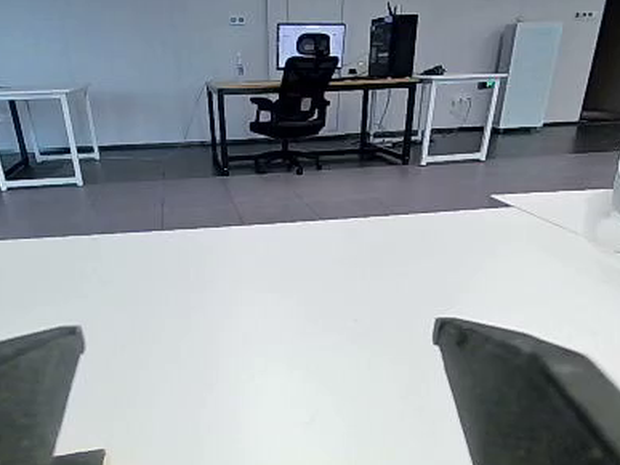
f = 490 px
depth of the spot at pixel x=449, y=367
9.7cm.
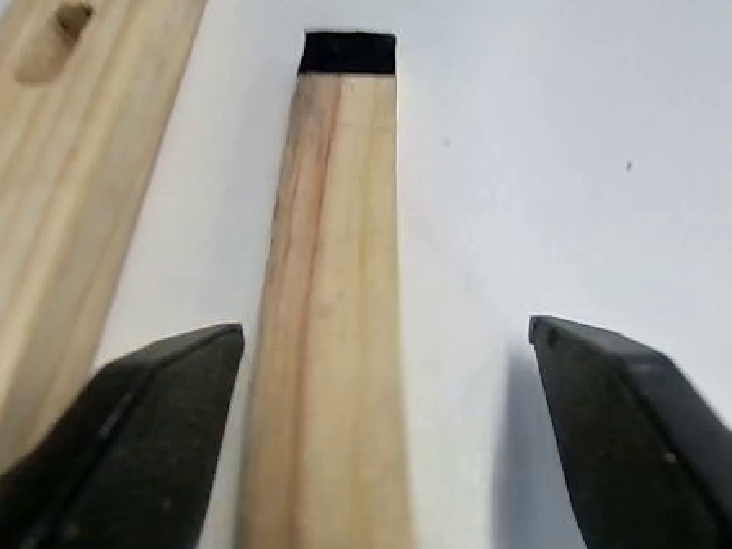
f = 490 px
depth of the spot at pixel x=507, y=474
9.2cm.
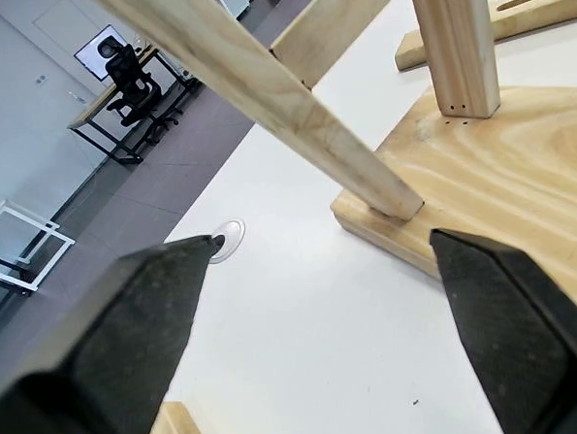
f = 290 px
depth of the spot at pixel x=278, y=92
11.8cm.
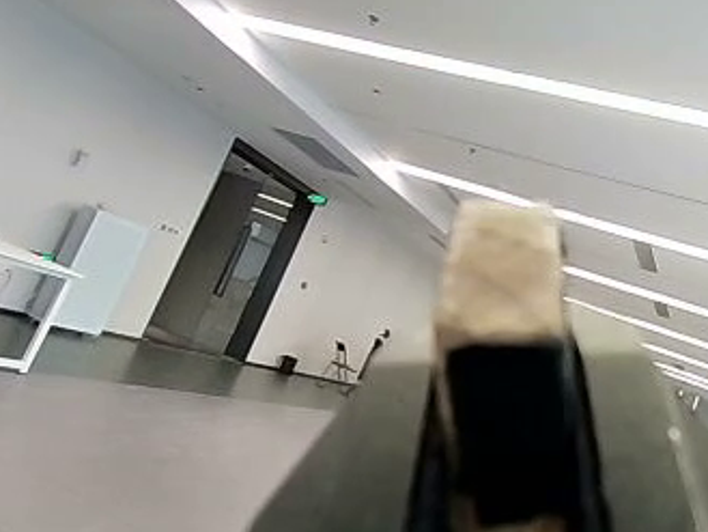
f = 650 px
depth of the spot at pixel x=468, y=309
6.7cm.
